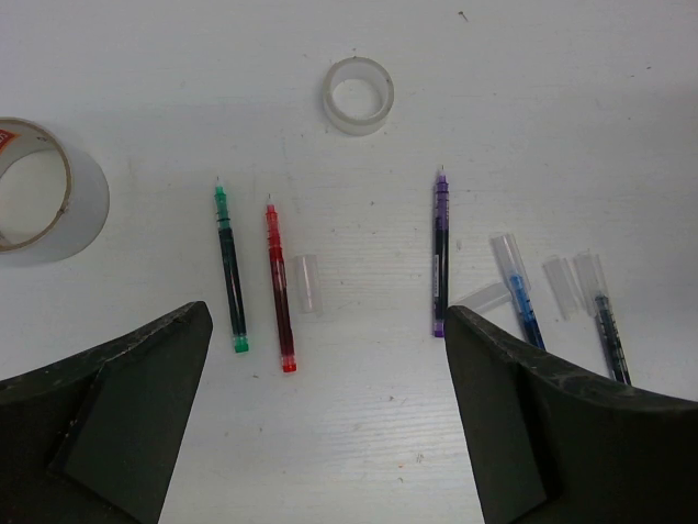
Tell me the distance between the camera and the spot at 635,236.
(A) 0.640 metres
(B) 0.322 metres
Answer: (B) 0.322 metres
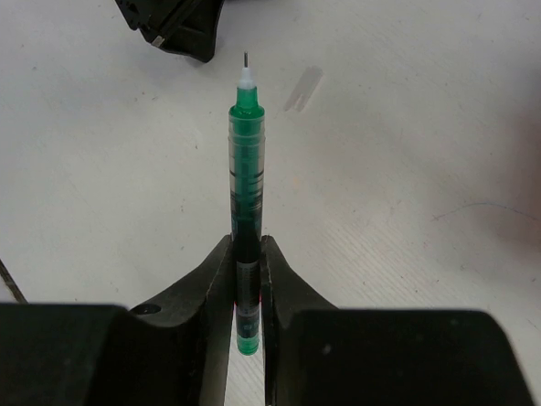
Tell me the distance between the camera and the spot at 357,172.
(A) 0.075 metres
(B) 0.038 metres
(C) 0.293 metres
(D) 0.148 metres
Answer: (C) 0.293 metres
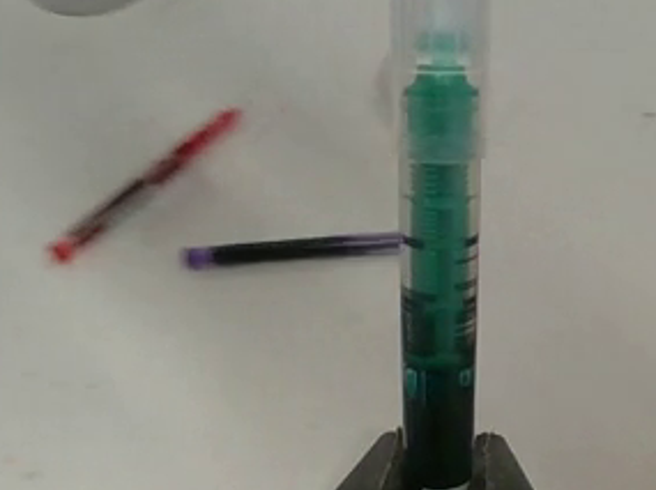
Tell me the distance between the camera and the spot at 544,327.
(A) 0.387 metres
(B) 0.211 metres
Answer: (A) 0.387 metres
